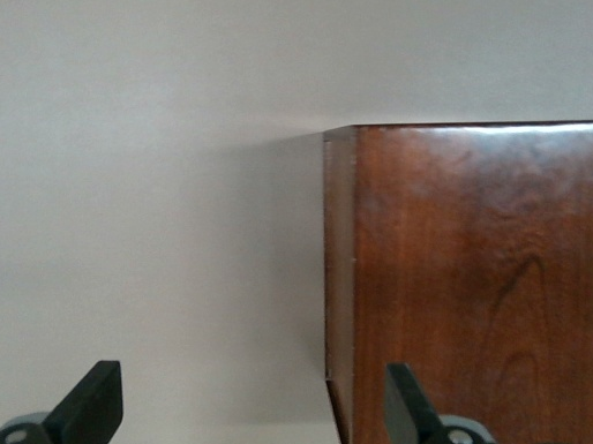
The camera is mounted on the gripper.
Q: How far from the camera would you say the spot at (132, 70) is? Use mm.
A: 547 millimetres
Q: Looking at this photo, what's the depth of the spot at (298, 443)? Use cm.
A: 64.7 centimetres
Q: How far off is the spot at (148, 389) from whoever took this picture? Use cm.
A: 62.0 centimetres
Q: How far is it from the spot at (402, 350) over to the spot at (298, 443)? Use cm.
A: 33.4 centimetres
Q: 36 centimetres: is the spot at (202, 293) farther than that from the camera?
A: yes
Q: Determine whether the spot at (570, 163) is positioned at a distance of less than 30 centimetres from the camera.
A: no
